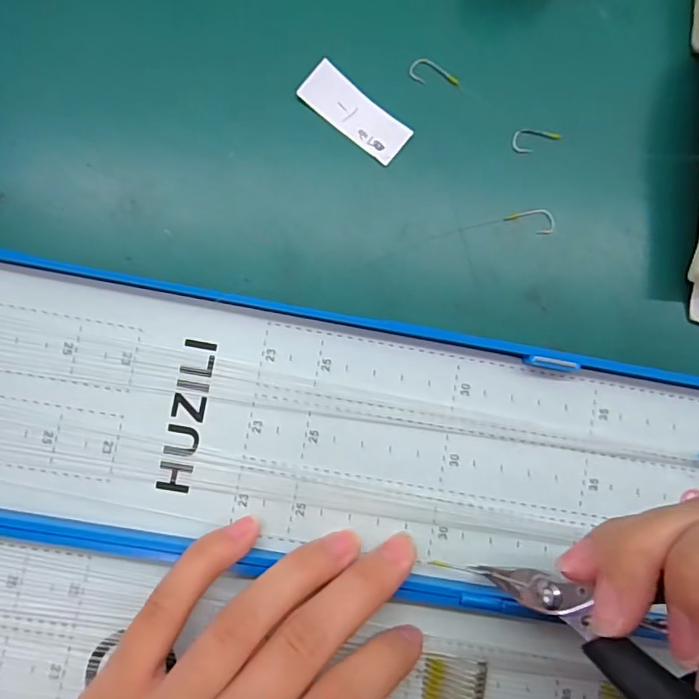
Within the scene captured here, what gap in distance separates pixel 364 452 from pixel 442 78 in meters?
0.156

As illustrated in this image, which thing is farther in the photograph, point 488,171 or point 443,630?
point 488,171

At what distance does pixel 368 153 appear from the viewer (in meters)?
0.206

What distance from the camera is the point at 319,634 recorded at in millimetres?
146

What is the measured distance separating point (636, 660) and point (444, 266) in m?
0.138

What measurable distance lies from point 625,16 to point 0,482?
310 mm

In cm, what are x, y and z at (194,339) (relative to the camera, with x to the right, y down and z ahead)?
(-5.4, -0.3, 18.1)

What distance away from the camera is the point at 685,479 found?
189 millimetres

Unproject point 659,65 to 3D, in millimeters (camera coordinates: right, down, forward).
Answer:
(134, -123, 223)

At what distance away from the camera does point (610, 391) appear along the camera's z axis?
18.9 centimetres

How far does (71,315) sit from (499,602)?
0.577 feet

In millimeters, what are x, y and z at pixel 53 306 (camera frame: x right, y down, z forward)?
(-102, -15, 179)

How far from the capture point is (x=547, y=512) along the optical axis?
185 millimetres

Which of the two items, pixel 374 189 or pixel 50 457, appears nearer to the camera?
pixel 50 457

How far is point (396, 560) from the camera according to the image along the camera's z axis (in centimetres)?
16.9

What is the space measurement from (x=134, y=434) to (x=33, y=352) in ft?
0.145

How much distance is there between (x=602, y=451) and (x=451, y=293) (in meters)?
0.080

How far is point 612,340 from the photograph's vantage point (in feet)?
0.680

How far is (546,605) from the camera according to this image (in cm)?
15.5

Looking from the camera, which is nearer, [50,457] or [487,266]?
[50,457]

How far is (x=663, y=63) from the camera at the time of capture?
223 mm
